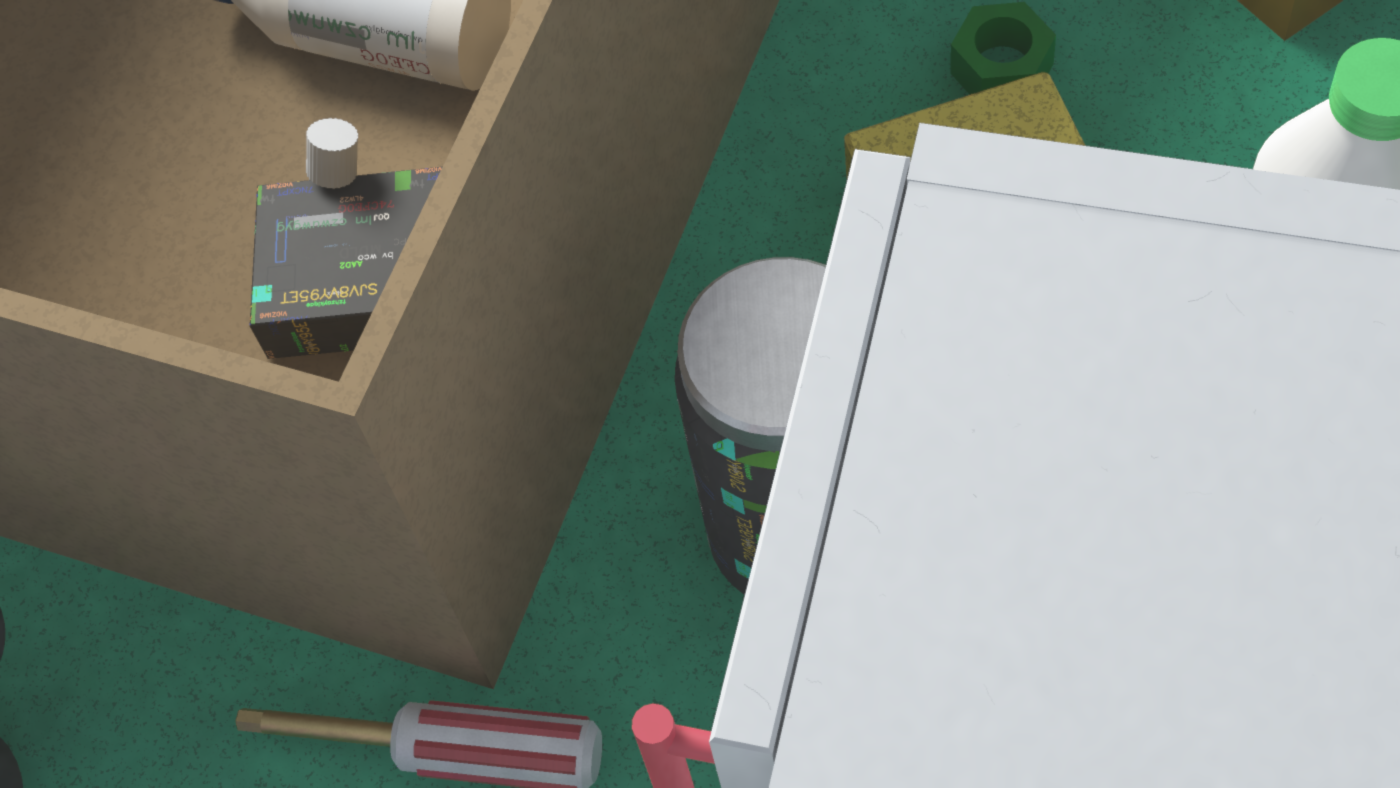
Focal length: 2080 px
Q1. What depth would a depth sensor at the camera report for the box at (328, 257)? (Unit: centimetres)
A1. 84.7cm

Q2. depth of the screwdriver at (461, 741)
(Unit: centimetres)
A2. 74.8cm

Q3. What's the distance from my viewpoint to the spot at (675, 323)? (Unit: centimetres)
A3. 85.3cm

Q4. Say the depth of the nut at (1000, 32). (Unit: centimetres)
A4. 89.6cm

